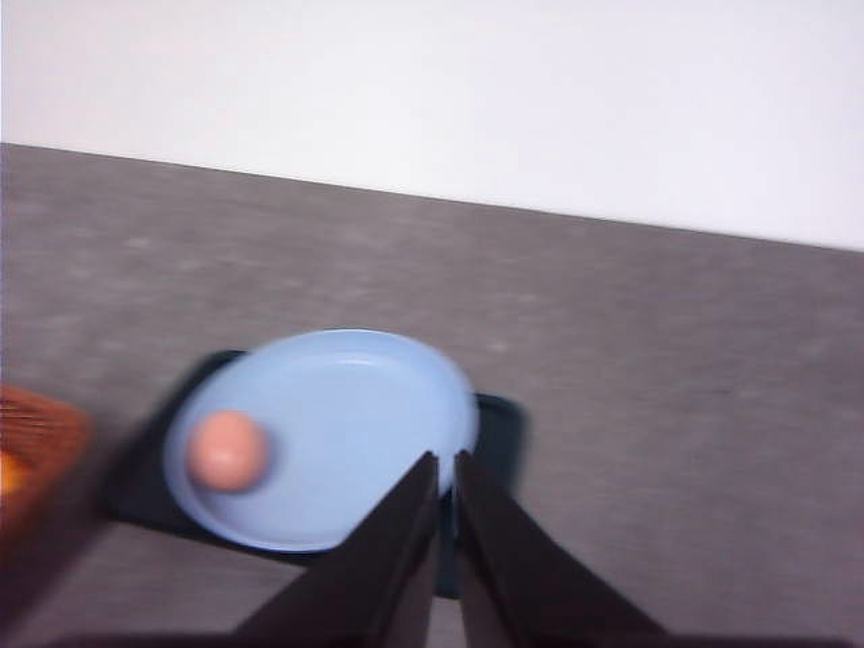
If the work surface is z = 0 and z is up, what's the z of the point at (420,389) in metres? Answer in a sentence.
It's 0.018 metres up.
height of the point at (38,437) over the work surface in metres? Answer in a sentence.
It's 0.043 metres up.
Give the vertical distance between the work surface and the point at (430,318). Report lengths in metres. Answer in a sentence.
It's 0.000 metres up.
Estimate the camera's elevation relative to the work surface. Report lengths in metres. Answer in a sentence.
It's 0.340 metres up.
